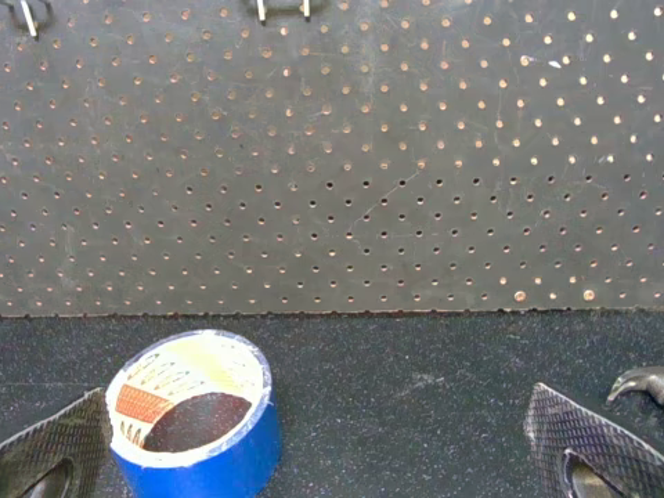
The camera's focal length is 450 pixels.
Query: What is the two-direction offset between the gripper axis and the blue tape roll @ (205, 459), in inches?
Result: To line the gripper up with the blue tape roll @ (205, 459) in its own frame, it should move 2.1 in to the left and 4.2 in down.
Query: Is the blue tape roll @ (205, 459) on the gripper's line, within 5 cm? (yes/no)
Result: no
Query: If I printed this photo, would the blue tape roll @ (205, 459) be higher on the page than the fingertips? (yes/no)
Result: No.
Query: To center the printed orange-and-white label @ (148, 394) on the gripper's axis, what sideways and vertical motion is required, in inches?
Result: Go 4.0 in to the left and 5.0 in down.
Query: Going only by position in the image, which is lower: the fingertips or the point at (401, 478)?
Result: In the image, the point at (401, 478) appears lower than the fingertips.
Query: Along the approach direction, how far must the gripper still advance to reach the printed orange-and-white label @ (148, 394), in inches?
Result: Roughly 4.7 in ahead of the tips.
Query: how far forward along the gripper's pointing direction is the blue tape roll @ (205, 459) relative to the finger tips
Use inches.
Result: Estimated 2.4 in.
